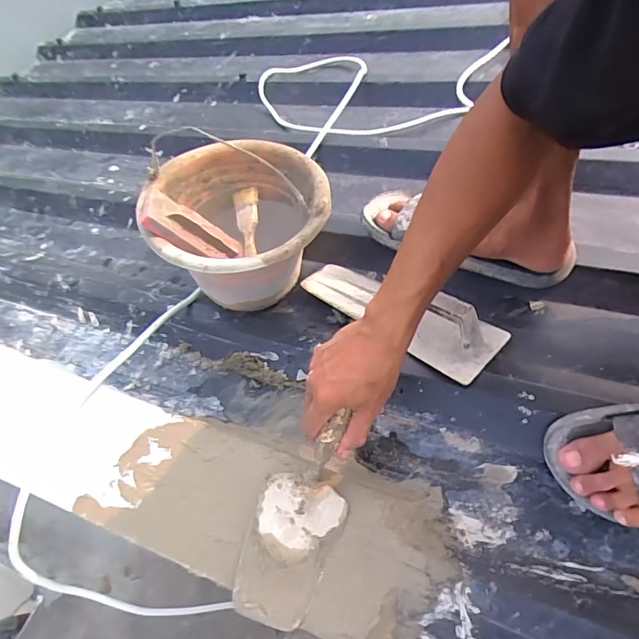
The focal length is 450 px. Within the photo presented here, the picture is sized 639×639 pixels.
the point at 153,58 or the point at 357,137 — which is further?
the point at 153,58

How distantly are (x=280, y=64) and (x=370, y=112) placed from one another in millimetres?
317

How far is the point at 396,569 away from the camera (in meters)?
0.44

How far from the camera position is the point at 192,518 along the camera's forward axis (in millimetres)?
479

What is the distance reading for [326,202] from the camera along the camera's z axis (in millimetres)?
586

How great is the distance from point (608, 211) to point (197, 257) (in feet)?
1.93

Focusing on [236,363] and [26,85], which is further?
[26,85]

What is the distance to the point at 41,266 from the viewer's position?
33.46 inches

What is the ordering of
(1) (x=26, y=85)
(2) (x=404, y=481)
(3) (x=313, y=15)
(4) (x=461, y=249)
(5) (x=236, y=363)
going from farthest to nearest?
(1) (x=26, y=85) > (3) (x=313, y=15) > (5) (x=236, y=363) > (2) (x=404, y=481) > (4) (x=461, y=249)

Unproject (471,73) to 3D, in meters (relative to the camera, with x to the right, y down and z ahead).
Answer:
(0.294, -0.475, 0.874)

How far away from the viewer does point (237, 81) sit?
1.07 m

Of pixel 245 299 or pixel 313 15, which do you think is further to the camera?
pixel 313 15

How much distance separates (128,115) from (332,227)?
2.523 feet

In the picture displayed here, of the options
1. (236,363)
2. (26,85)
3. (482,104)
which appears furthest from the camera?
(26,85)

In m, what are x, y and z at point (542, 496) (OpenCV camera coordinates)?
(0.235, 0.187, 0.477)

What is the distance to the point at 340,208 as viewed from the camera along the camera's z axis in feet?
2.67

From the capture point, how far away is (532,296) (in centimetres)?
61.1

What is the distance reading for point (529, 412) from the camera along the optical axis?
1.662ft

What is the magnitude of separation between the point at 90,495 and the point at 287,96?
2.912 feet

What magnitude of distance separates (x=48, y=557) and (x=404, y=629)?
1.06 m

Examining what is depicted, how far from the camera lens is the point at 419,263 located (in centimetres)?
40.9

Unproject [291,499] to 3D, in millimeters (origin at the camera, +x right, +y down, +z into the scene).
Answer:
(-29, 188, 471)

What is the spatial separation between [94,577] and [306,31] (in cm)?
148.2
